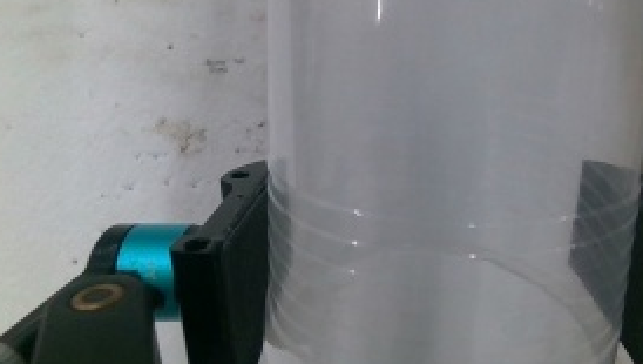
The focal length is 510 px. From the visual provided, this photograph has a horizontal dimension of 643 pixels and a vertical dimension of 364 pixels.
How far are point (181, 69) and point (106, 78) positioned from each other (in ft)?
0.103

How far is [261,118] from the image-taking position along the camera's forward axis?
208 millimetres

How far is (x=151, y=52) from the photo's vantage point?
21.8cm

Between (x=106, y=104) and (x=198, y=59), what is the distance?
4.1cm

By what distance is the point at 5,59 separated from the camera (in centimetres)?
22.8

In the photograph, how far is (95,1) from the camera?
0.225 metres

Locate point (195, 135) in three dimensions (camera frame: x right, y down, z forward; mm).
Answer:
(-49, -19, 212)

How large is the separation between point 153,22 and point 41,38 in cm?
4.8

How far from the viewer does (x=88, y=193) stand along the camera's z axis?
0.712 feet

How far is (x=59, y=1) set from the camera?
227mm

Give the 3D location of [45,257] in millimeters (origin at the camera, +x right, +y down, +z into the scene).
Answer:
(-109, 30, 217)

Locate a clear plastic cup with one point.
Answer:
(442, 200)

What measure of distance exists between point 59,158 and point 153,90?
47mm

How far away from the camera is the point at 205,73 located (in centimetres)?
21.4

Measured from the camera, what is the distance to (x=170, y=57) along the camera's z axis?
217mm
